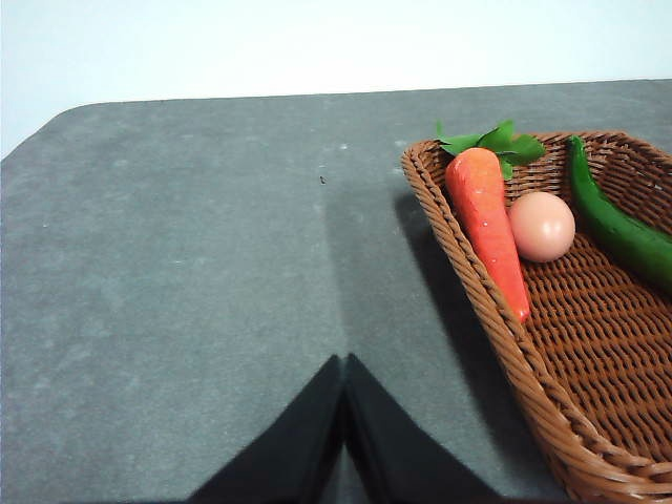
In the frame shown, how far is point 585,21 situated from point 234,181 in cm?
58.4

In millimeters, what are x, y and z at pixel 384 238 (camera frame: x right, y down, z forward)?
(33, -11, 389)

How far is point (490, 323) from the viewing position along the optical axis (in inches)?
8.46

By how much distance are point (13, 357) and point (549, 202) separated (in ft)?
1.168

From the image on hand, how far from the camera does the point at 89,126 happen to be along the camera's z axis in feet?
2.021

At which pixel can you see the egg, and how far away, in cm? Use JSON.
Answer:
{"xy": [543, 225], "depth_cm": 31.6}

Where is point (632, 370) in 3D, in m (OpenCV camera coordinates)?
(0.155, 0.063, 0.257)

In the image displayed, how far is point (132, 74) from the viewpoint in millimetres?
674

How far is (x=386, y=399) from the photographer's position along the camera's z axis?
9.6 cm

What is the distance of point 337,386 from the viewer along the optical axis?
103mm

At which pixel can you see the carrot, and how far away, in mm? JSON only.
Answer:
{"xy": [488, 225], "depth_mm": 313}

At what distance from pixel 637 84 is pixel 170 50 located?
0.692 meters

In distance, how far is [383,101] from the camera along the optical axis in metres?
0.683

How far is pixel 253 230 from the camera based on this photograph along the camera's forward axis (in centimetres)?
40.2

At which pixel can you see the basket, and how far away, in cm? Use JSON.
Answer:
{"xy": [494, 316], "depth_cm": 21.6}

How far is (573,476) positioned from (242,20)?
664mm

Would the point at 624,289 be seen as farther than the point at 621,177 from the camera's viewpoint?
No

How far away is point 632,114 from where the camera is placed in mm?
619

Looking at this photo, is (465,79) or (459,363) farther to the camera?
(465,79)

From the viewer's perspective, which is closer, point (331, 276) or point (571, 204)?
point (331, 276)

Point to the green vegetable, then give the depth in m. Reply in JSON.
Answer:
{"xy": [620, 225], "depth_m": 0.332}
